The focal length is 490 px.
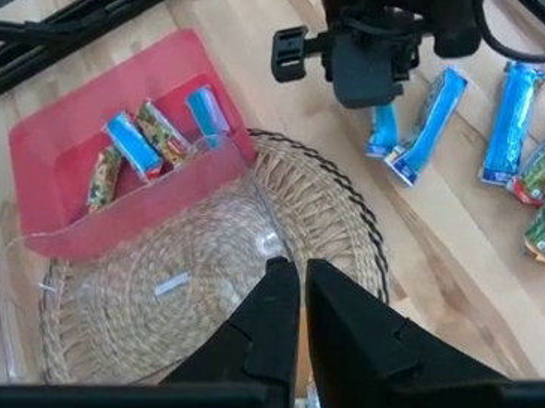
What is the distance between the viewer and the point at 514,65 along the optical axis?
484 mm

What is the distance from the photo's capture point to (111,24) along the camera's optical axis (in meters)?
0.68

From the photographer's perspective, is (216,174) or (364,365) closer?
(364,365)

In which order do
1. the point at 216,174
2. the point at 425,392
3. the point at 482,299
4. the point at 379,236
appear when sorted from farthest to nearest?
the point at 216,174
the point at 379,236
the point at 482,299
the point at 425,392

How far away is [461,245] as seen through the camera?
0.45 metres

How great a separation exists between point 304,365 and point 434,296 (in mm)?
130

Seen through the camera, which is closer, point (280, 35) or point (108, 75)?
point (280, 35)

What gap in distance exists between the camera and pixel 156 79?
1.970 ft

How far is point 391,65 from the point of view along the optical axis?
38.9cm

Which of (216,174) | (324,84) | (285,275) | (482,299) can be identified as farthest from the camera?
(324,84)

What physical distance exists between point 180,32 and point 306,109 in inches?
6.72

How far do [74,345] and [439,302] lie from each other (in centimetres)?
36.6

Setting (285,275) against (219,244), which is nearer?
(285,275)

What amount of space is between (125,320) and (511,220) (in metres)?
0.39

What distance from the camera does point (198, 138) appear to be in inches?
22.13

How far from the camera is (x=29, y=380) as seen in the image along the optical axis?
1.642ft

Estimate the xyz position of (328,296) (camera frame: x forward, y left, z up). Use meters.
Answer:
(0.086, -0.010, -0.016)

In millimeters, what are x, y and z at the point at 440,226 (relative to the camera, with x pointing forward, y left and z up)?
(459, -158, -21)

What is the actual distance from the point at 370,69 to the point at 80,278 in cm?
37.5

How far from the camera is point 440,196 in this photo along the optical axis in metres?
0.47

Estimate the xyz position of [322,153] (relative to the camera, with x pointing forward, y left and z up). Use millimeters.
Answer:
(522, -53, 55)

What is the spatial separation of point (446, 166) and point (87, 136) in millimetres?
430

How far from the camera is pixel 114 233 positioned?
513 millimetres
